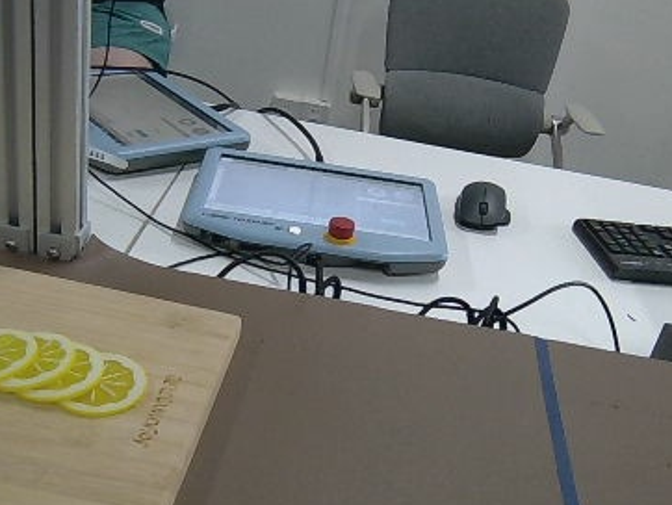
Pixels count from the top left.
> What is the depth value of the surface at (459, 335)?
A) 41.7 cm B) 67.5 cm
B
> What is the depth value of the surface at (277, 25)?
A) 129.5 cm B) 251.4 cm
B
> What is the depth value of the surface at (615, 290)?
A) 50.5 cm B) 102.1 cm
B
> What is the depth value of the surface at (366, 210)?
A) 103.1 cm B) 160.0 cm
A
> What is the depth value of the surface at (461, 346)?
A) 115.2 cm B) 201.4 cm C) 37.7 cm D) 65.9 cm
D
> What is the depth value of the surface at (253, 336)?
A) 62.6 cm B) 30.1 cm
A
